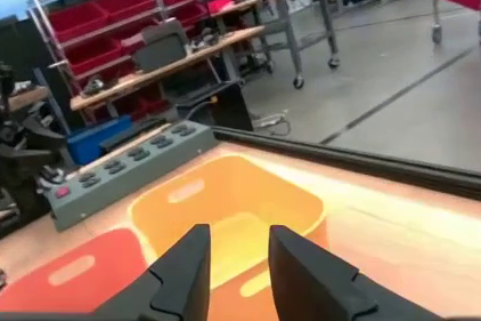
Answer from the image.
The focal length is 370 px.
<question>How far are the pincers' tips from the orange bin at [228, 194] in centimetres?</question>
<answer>Looks like 33.5 centimetres.</answer>
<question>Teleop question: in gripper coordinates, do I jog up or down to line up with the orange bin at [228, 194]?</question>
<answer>Move down.</answer>
